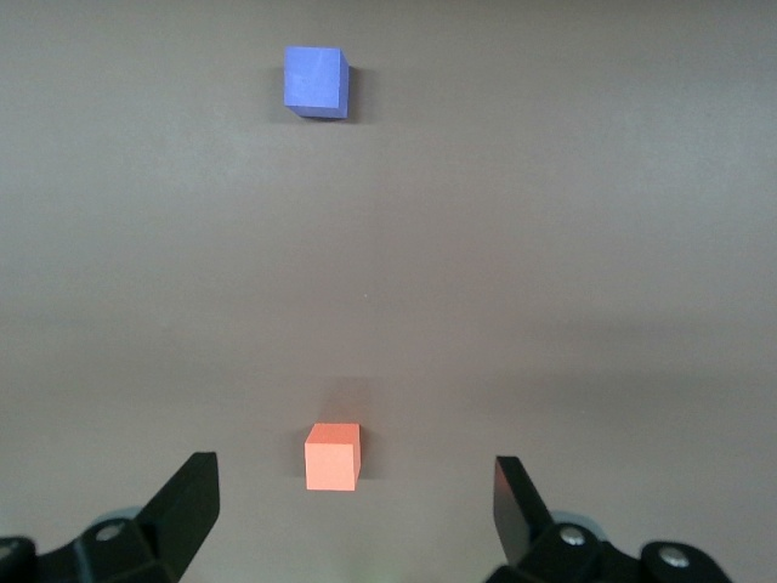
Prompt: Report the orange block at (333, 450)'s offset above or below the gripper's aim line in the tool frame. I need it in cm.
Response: down 18.1

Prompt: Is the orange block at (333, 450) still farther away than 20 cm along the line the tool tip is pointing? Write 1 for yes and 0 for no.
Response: 1

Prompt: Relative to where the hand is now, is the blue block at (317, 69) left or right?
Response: left

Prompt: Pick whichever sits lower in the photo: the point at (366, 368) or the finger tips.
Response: the finger tips

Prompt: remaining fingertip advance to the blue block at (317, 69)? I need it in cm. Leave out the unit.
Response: 36.2

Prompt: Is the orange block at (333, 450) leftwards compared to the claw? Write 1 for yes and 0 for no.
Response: 1

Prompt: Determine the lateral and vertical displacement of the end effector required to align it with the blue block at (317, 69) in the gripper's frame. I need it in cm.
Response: left 6.4, up 25.6

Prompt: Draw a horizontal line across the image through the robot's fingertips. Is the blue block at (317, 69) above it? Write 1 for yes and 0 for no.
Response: 1

